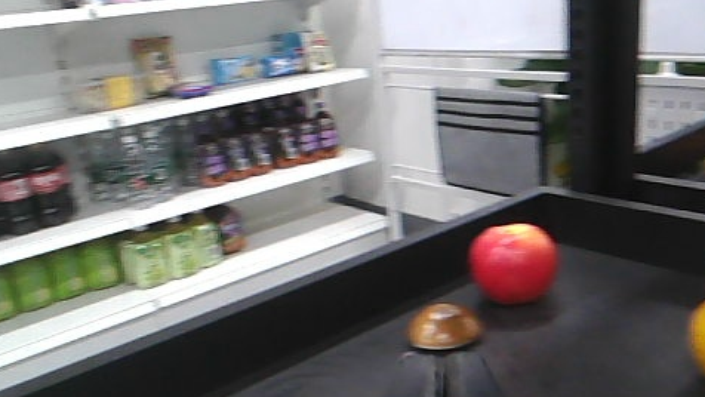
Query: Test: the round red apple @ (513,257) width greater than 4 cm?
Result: yes
